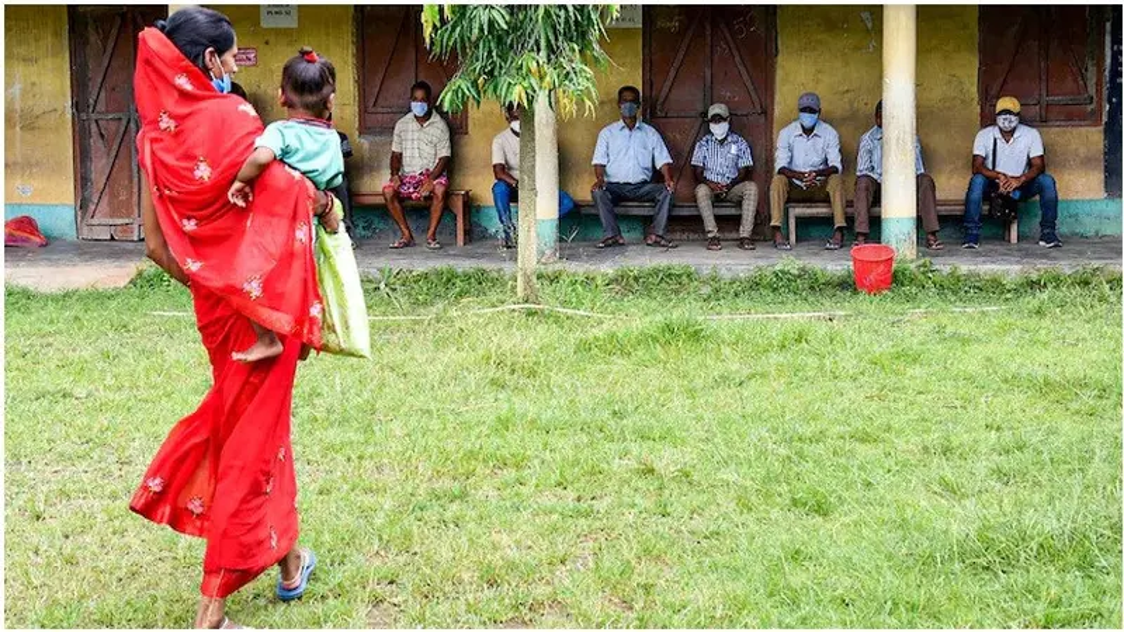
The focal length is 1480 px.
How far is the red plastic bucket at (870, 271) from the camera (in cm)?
1044.5
